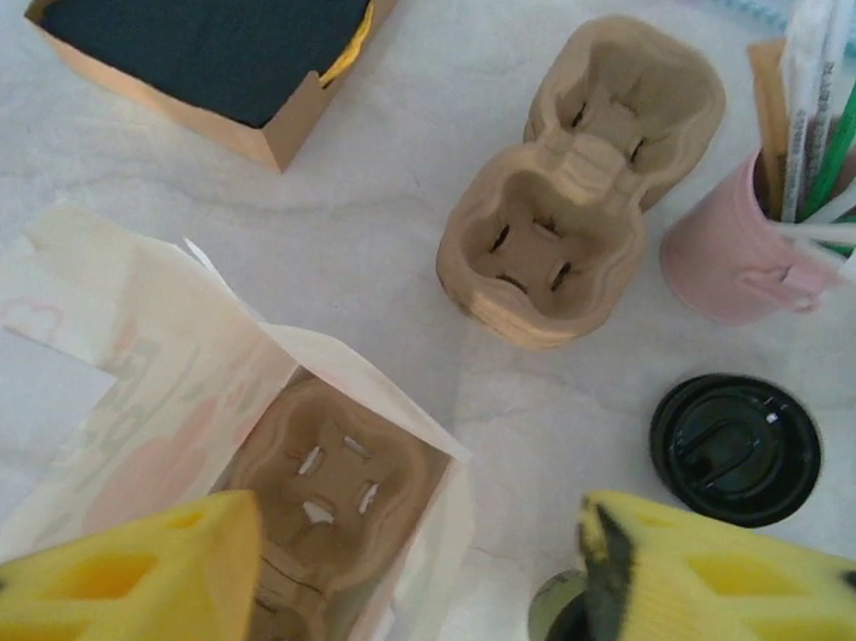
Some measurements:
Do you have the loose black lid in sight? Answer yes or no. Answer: yes
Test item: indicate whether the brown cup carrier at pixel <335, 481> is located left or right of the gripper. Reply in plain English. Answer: Left, as far as I can tell.
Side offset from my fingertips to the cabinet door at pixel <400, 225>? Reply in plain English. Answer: I'd need a view that shows the cabinet door, and this one doesn't.
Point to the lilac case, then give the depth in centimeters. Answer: There isn't a lilac case in this view.
